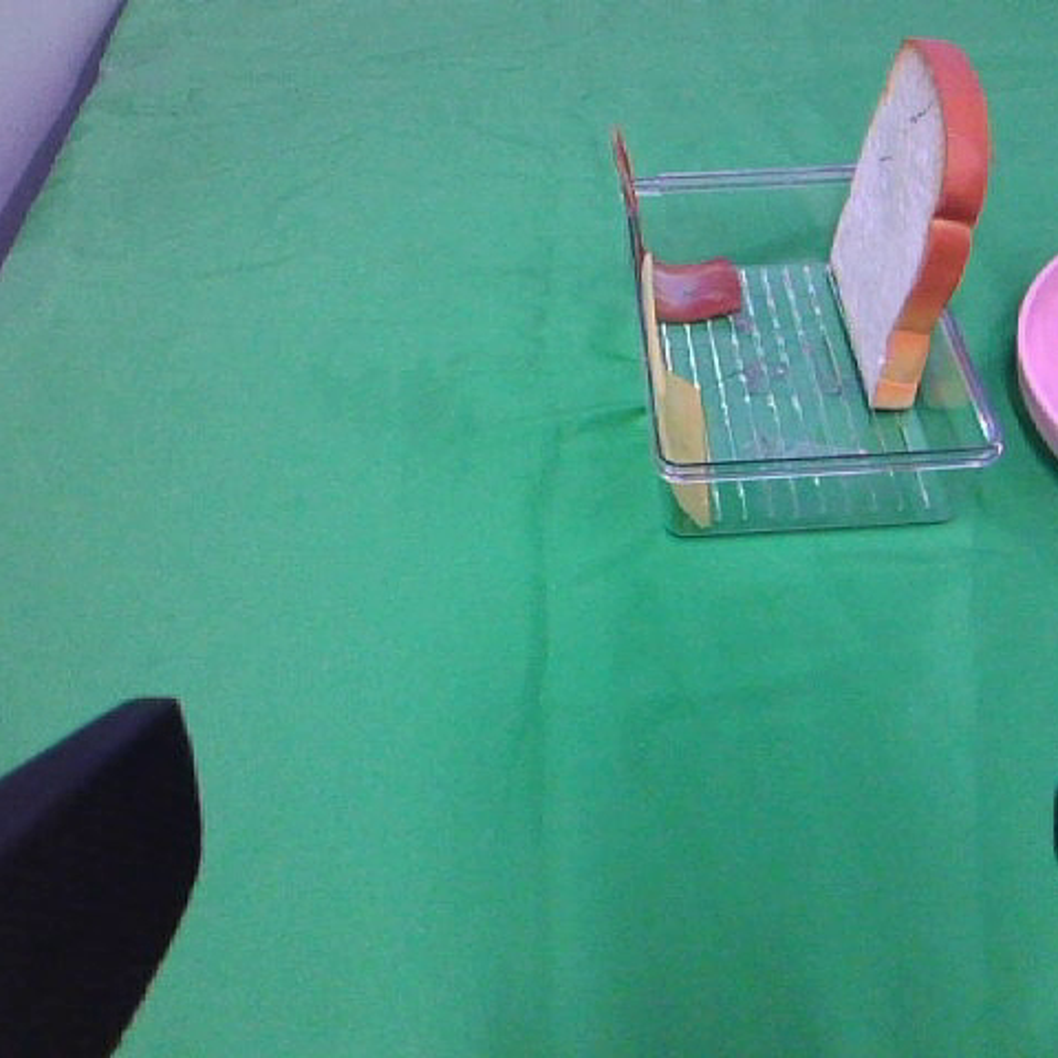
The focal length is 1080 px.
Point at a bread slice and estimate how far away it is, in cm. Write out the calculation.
Location: (902, 243)
Endpoints: (861, 371), (962, 52)
Apparent size = √((962 − 861)² + (371 − 52)²) = 335 px
Physical size ≈ 13.9 cm
Depth = focal length × physical size ÷ apparent size = 1080 × 13.9 ÷ 335 = 44.8 cm
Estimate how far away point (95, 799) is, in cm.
9.9
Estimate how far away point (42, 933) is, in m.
0.09
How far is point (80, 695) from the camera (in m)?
0.40
